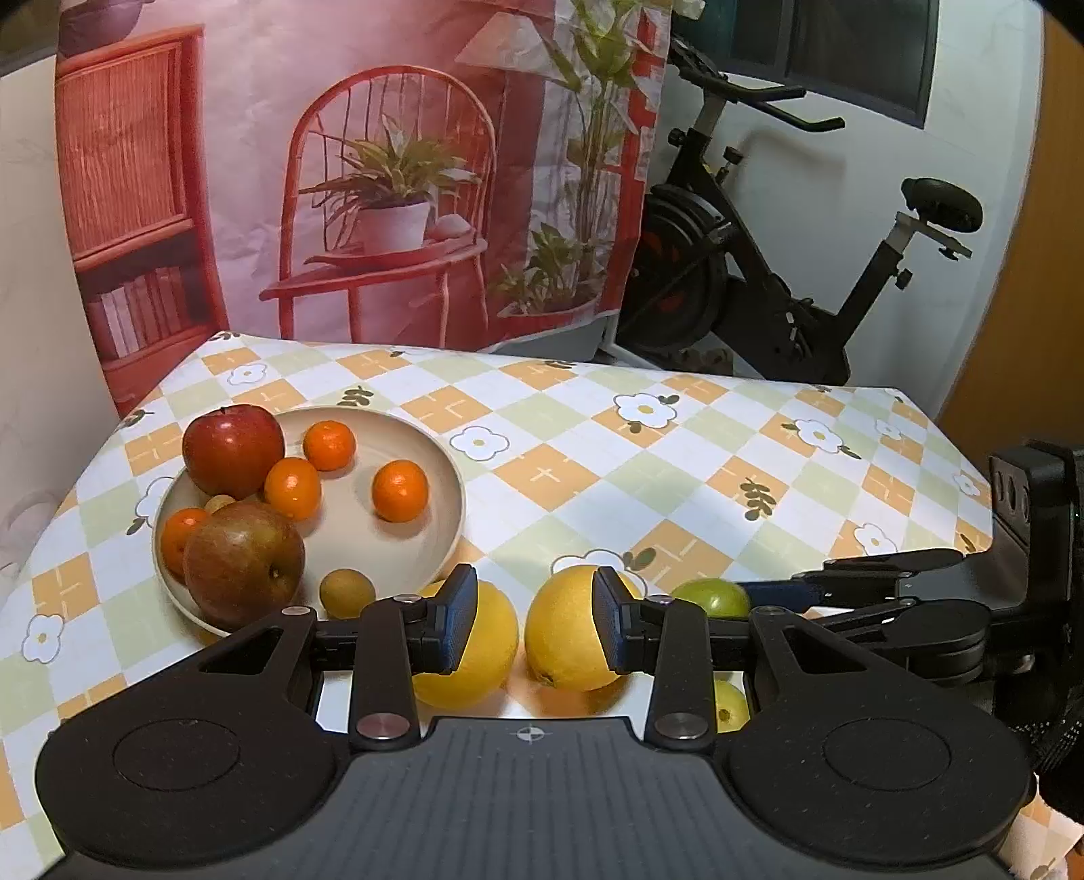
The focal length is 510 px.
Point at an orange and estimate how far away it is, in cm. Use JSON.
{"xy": [400, 487], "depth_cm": 28.4}
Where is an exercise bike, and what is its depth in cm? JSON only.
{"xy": [683, 292], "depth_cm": 132.0}
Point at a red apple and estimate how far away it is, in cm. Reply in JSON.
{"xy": [231, 447], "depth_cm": 26.5}
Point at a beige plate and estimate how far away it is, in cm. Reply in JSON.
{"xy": [404, 557], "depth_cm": 28.1}
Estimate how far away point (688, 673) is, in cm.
7.4
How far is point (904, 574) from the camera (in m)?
0.199
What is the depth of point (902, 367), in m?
1.174
